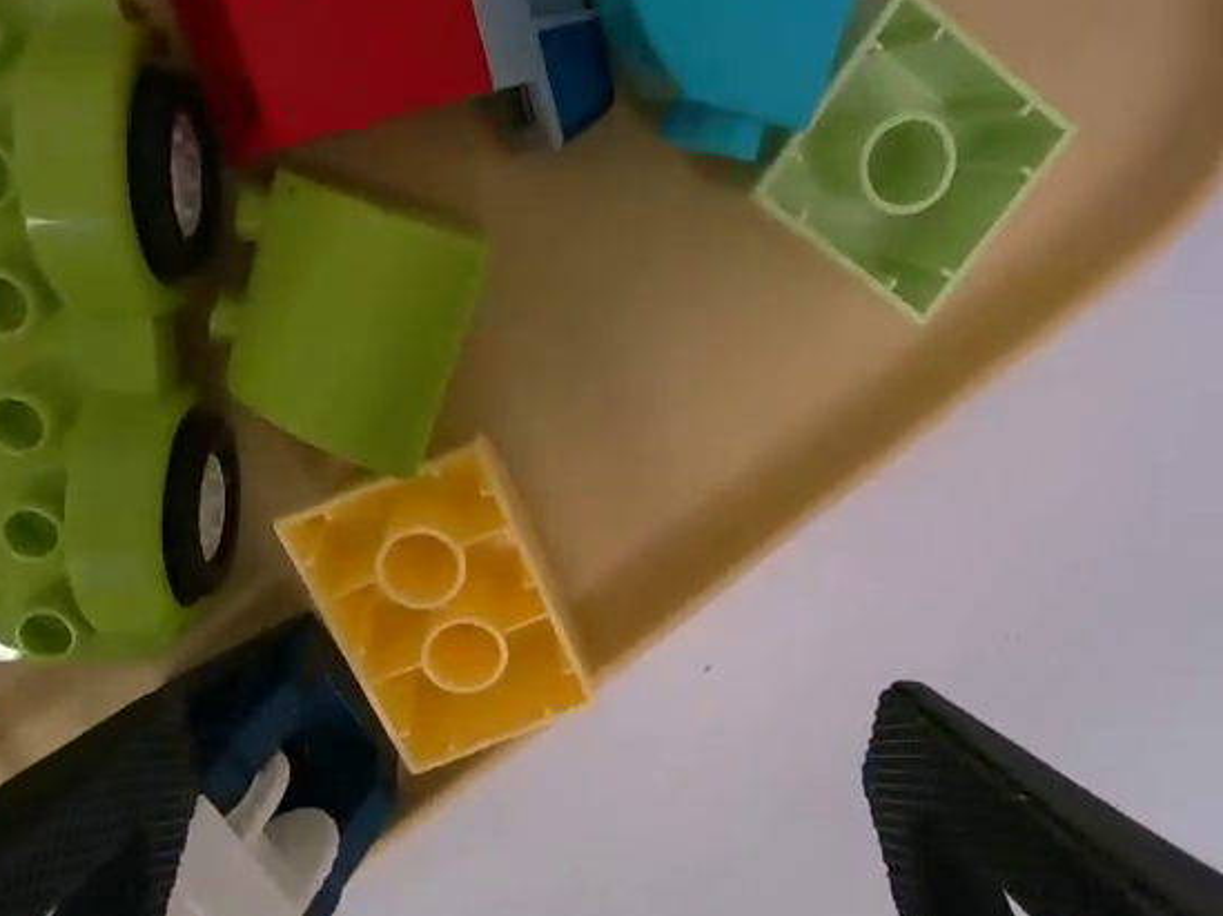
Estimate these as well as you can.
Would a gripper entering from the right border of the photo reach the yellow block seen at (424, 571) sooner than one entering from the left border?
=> no
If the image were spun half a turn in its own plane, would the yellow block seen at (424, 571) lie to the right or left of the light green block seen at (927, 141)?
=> right
